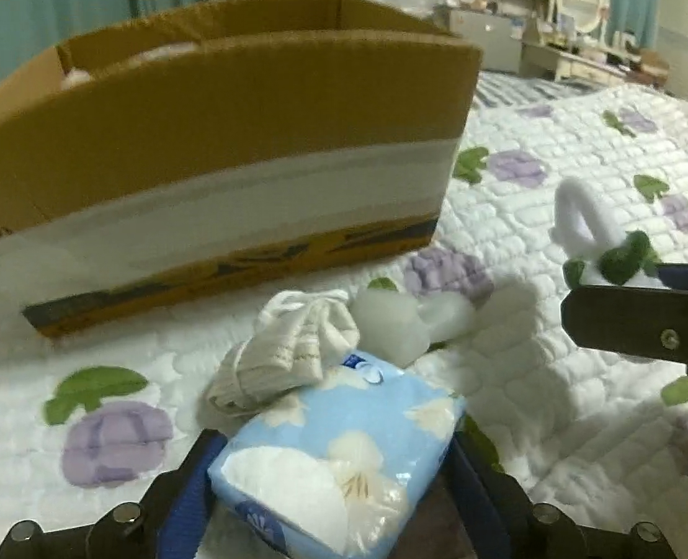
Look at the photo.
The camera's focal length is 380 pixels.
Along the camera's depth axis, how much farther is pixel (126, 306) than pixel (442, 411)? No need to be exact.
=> That's about 44 mm.
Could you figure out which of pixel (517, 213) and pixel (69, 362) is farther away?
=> Probably pixel (517, 213).
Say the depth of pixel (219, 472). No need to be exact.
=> Pixel (219, 472) sits about 86 mm away.
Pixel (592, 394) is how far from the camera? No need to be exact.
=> 134 mm.
